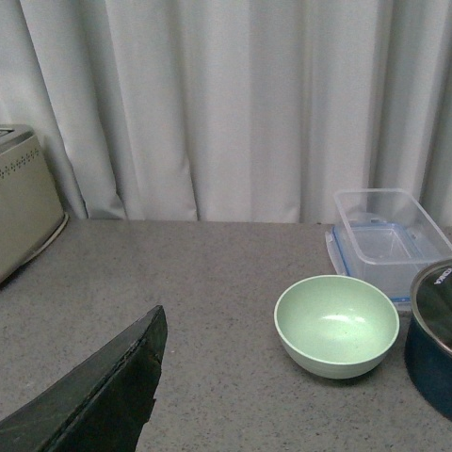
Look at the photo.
State the lateral offset of the green bowl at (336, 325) with respect to the gripper tips. In inches, please. Reply in plain English.
The arm's lateral step to align the jaws with the green bowl is 2in to the right.

State the lateral offset of the pot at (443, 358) with respect to the gripper tips. In inches, please. Reply in plain English.
The arm's lateral step to align the jaws with the pot is 5in to the right.

How far away along the pointing direction is the pot from the gripper fingertips? In inches, please. Reply in plain English.
In the gripper's forward direction, the gap from the tips to the pot measures 6in.

remaining fingertip advance to the green bowl? In inches, please. Reply in plain English.
Measured along the approach axis, the fingertips are short of the green bowl by 11in.

